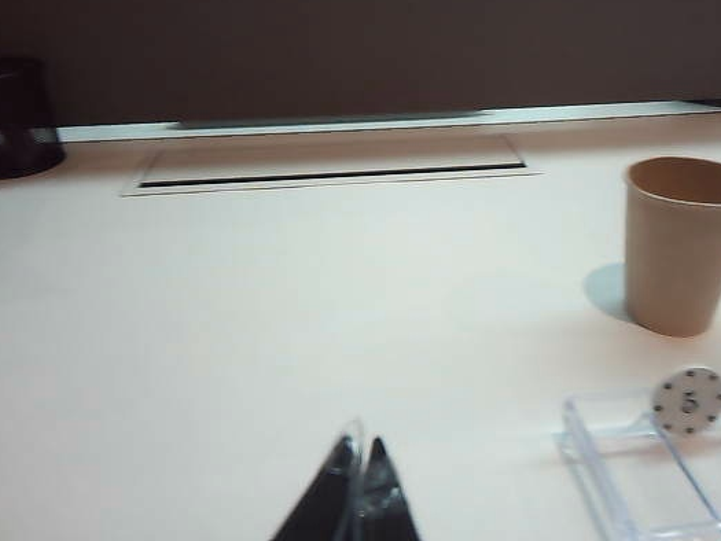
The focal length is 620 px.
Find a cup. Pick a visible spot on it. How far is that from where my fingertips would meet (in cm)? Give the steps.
Where the fingertips would meet: at (358, 462), depth: about 9.5 cm
Cup: at (690, 245), depth: about 33.7 cm
Forward = object depth - fingertip depth = 33.7 - 9.5 = 24.2 cm
Right of the fingertips: about 15.5 cm
Down from the fingertips: about -2.1 cm
Straight-line distance = sqrt(forward^2 + right^2 + down^2) = sqrt(24.2^2 + 15.5^2 + (-2.1)^2) = 28.8 cm
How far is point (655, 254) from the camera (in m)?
0.350
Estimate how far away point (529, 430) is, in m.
0.310
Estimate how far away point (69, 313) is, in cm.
39.8
